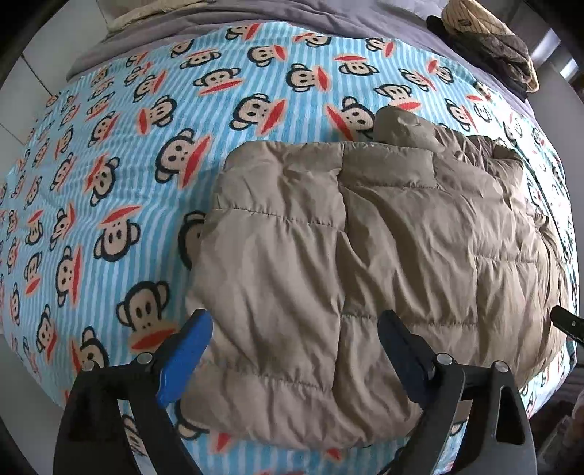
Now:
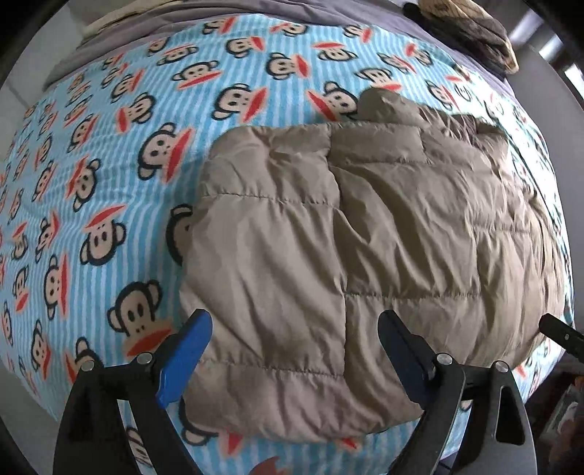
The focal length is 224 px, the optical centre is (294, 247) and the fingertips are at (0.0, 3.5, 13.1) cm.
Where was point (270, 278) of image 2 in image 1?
[271, 294]
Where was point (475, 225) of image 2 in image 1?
[478, 255]
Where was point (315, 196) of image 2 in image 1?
[321, 218]
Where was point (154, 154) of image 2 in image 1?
[172, 159]
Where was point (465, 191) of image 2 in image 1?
[472, 220]
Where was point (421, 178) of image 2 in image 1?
[429, 205]
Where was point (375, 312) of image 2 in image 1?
[368, 334]
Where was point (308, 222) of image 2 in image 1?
[312, 242]
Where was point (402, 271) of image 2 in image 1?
[398, 298]
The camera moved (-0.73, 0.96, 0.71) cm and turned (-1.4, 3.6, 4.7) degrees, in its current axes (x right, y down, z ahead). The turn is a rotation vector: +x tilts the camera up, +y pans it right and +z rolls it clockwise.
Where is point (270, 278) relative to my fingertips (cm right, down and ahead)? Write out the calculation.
Same point in image 1: (271, 294)
Lens distortion: small
Corrected for the turn = (271, 294) rotated by (1.4, -3.6, -4.7) degrees = (261, 291)
Shift in y = 291 - 278 = 13 px
Pixels from centre = 291 - 247 = 44 px
Depth = (focal length * move down - pixels from centre * move ahead) / shift = (224 * 0.96 - 44 * 0.71) / 13 = (215.04 - 31.24) / 13 = 183.8 / 13 = 14.1 cm
Right of the camera = (x - centre x) * depth / focal length = (270 - 294) * 14.1 / 224 = -1.5 cm
Down from the camera = (y - centre y) * depth / focal length = (278 - 247) * 14.1 / 224 = 2.0 cm
Offset = (right, down, depth) - fingertips = (-1.5, 2.0, 14.1) - (0.0, 3.5, 13.1) = (-1.5, -1.5, 1.0) cm
Would the fingertips close on that exact spot? no
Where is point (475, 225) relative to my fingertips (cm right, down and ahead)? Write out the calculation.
Same point in image 1: (478, 255)
Lens distortion: large, but it mostly cancels out here
Corrected for the turn = (478, 255) rotated by (1.4, -3.6, -4.7) degrees = (455, 235)
Shift in x = 455 - 475 = -20 px
Pixels from centre = 455 - 294 = 161 px
Depth = (focal length * move right - pixels from centre * move ahead) / shift = (224 * (-0.73) - 161 * 0.71) / (-20) = (-163.52 - 114.31) / (-20) = -277.83 / (-20) = 13.9 cm
Right of the camera ≈ 14.9 cm
Down from the camera ≈ -1.8 cm
Offset = (right, down, depth) - fingertips = (14.9, -1.8, 13.9) - (0.0, 3.5, 13.1) = (14.9, -5.3, 0.8) cm
Would the fingertips close on that exact spot? no
